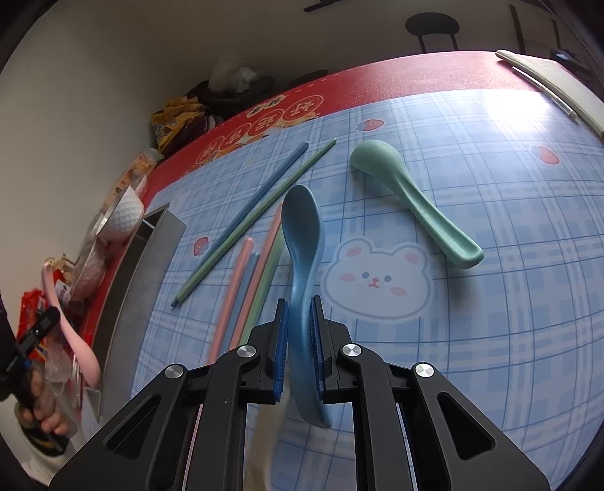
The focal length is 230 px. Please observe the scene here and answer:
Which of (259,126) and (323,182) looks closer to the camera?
(323,182)

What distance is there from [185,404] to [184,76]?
149.8 cm

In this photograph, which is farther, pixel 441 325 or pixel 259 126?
pixel 259 126

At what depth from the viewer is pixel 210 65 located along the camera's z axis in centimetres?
88.6

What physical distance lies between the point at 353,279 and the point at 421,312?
4.6 cm

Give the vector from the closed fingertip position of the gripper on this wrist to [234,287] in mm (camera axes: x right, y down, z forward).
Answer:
(-50, -8, 44)

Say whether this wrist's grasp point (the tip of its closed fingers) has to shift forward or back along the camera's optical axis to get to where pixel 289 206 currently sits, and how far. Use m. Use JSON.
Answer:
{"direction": "forward", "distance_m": 0.023}

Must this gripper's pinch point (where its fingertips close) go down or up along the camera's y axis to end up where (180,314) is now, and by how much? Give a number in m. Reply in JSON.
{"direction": "down", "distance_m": 0.025}

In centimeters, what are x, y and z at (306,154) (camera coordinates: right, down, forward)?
(0.9, -10.3, 23.4)

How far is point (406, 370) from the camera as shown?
68mm

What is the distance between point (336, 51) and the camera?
773 mm

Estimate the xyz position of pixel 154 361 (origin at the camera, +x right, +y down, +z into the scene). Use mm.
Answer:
(-145, 112, 185)

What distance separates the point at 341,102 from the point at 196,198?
25.1 cm

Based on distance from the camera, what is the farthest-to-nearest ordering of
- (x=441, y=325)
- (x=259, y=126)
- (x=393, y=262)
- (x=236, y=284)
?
(x=259, y=126) > (x=236, y=284) > (x=393, y=262) > (x=441, y=325)

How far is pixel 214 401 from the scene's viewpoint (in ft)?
0.175

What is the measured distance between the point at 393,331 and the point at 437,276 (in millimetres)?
38

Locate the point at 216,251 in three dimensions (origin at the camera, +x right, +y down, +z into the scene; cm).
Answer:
(-7.7, 0.0, 21.1)

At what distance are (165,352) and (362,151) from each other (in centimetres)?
25.1

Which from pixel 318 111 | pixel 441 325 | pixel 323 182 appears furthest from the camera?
pixel 318 111

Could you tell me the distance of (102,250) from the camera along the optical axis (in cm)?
40.9

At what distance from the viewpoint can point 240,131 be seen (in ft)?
1.290

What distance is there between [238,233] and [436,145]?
193mm

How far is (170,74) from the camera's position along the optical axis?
2.815 feet

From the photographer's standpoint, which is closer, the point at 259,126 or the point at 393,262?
the point at 393,262

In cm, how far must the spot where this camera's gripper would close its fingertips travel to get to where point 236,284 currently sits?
6.8

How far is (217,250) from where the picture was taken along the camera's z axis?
0.688 ft

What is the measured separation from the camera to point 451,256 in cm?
10.3
